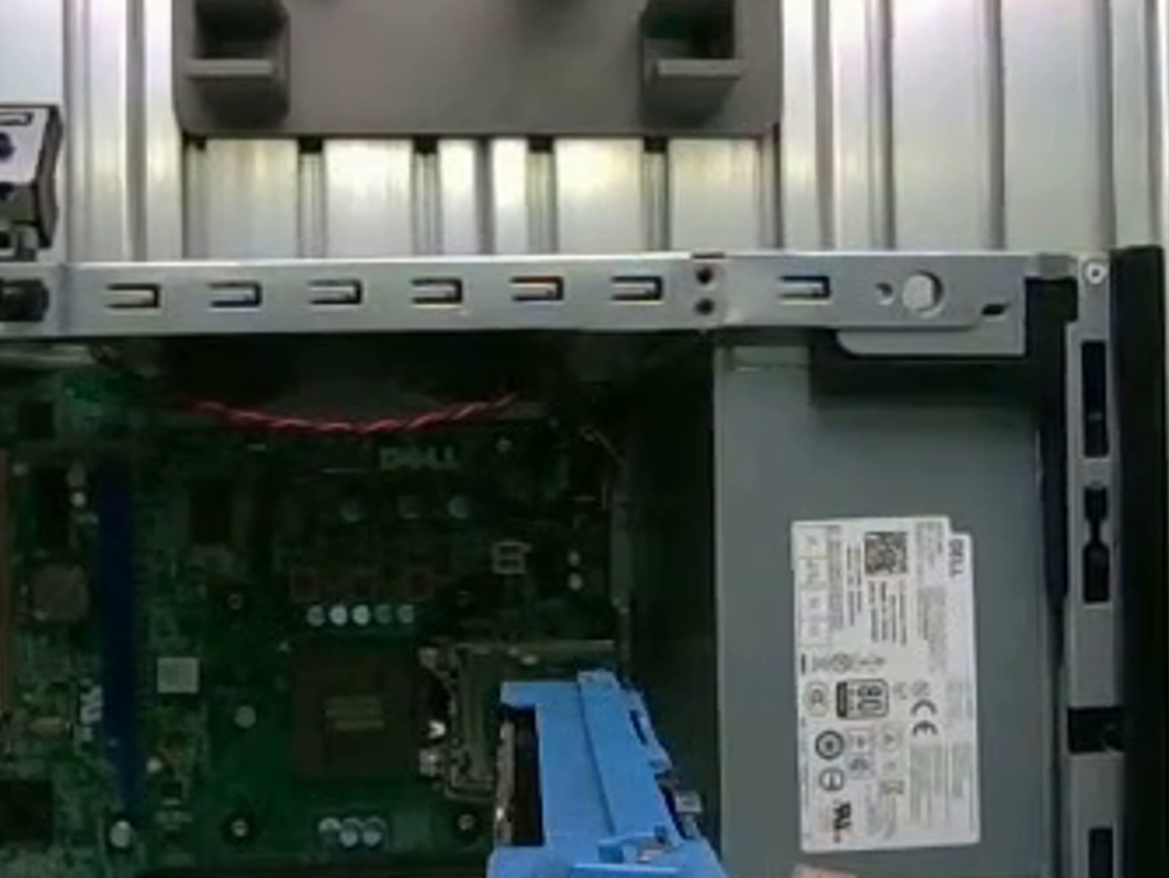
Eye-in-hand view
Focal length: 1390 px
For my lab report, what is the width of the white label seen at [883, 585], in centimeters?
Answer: 4.2cm
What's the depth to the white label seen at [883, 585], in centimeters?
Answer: 32.3cm
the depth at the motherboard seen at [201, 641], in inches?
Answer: 18.0in
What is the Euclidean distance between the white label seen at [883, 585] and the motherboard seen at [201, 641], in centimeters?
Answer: 23.4cm
